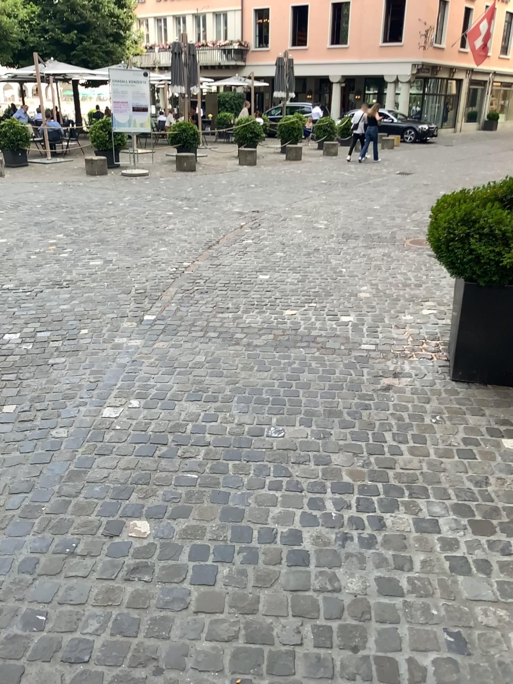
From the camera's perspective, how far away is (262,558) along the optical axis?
2018 millimetres

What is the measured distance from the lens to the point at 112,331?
4.23 metres

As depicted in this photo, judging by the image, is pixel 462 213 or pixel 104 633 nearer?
pixel 104 633

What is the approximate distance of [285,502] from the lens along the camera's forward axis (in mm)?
2330

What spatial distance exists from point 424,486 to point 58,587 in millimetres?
1485

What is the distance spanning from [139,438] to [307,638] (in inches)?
54.5

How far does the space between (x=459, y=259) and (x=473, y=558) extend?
1.66 metres

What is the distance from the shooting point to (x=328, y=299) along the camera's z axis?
191 inches

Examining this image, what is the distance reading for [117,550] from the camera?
2.06 m

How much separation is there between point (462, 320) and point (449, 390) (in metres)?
0.41

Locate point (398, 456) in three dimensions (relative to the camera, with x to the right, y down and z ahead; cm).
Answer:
(66, 57, 263)

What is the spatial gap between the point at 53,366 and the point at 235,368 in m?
1.18

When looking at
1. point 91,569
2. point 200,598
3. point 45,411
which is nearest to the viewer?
point 200,598

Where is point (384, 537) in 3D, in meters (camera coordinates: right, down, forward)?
(0.48, 0.76, 2.12)

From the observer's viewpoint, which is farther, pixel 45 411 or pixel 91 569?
pixel 45 411

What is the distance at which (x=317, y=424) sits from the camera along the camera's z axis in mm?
2928

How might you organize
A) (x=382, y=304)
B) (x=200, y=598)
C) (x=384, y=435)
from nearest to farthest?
(x=200, y=598) → (x=384, y=435) → (x=382, y=304)

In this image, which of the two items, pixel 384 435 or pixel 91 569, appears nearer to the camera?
pixel 91 569

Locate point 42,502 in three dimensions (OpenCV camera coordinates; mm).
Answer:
(-869, 685, 2318)

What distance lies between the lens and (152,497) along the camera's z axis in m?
2.36

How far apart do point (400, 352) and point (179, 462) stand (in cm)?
184

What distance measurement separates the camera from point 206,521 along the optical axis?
2.22 metres

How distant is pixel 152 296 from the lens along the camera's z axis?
4984 mm
